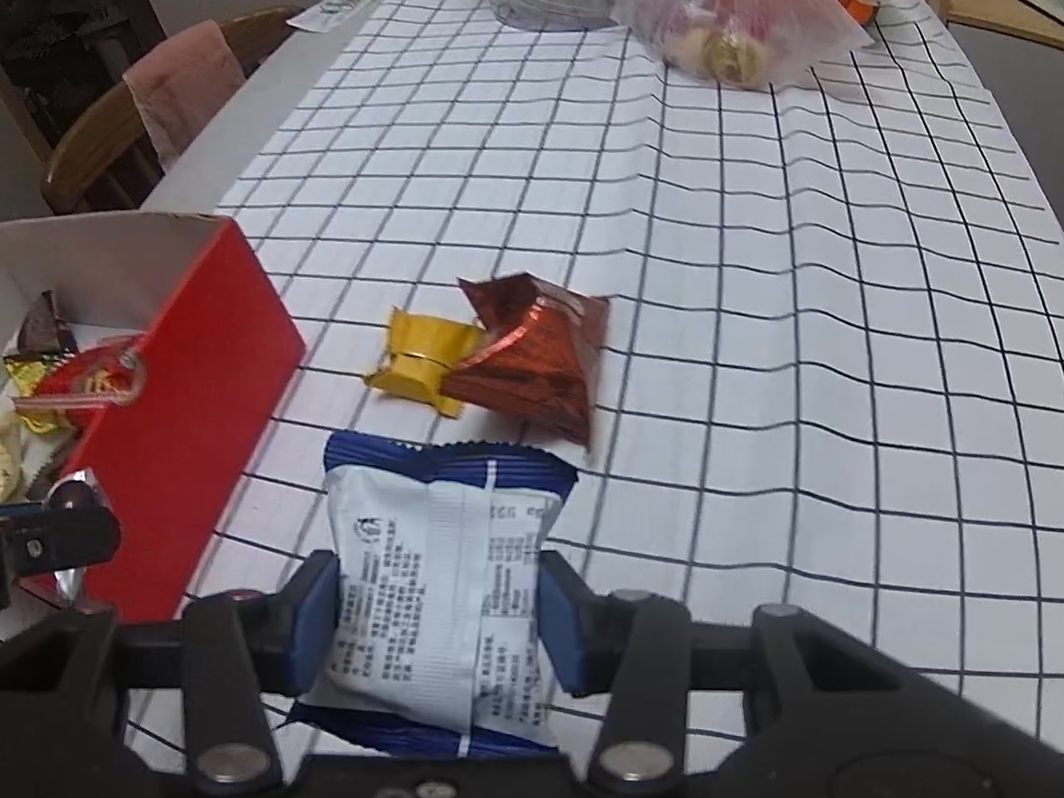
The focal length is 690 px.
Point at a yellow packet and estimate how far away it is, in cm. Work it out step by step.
Pixel: (424, 346)
Edges: (411, 399), (442, 318)
Size in the image = √((442 − 411)² + (399 − 318)²) = 87 px
Real size ≈ 4.8 cm
Depth = focal length × real size ÷ size in the image = 690 × 4.8 ÷ 87 = 38.1 cm
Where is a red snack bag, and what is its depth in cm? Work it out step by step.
Pixel: (537, 371)
Edges: (515, 413), (540, 279)
Size in the image = √((540 − 515)² + (413 − 279)²) = 136 px
Real size ≈ 6.7 cm
Depth = focal length × real size ÷ size in the image = 690 × 6.7 ÷ 136 = 34.0 cm
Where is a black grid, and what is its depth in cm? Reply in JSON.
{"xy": [859, 408], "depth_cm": 30.7}
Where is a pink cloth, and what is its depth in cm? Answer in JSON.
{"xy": [189, 75], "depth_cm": 79.4}
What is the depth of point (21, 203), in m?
1.85
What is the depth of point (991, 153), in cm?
39.0
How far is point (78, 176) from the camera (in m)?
0.73
